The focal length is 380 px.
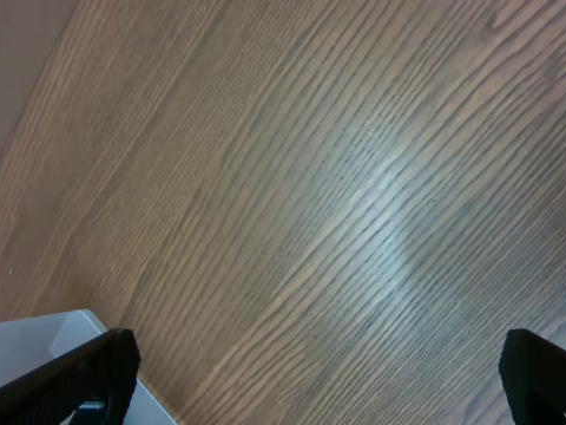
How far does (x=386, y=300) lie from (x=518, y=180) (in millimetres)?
129

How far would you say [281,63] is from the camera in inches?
12.85

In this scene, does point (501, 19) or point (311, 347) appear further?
point (311, 347)

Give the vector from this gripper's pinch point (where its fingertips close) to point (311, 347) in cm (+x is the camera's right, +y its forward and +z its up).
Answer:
(1.7, 22.5, -7.8)

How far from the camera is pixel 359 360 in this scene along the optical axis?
0.30m

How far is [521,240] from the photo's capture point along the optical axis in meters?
0.25

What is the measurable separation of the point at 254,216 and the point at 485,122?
199mm

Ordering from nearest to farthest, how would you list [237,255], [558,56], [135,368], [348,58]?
[135,368]
[558,56]
[348,58]
[237,255]

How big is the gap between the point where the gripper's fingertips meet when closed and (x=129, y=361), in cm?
4.7

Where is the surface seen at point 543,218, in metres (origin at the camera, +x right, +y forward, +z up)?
(0.176, 0.244, -0.004)

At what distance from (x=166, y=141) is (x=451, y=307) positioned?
294 mm

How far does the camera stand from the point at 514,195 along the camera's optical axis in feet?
0.82

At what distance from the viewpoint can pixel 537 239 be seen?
24.6 cm

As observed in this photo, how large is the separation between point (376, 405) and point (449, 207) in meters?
0.17

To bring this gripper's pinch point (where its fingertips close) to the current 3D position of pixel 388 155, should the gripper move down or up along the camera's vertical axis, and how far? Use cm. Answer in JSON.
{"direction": "up", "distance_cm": 7.9}

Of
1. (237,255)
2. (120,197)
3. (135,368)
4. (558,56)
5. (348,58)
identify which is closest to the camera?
(135,368)

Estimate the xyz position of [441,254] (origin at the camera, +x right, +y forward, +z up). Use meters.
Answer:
(0.117, 0.273, -0.031)

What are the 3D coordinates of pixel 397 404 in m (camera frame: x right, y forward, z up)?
(0.089, 0.289, -0.148)

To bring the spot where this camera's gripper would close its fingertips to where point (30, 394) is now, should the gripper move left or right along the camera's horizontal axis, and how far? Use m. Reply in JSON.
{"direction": "left", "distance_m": 0.049}

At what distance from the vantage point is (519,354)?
83 mm

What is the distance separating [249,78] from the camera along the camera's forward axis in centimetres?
34.0

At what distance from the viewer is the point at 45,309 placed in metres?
0.46

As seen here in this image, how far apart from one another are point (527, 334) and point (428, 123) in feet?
0.73

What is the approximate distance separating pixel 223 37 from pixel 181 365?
0.31m

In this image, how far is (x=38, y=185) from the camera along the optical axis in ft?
1.52

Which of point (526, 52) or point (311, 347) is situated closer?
point (526, 52)

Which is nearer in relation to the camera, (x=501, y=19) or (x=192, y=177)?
(x=501, y=19)
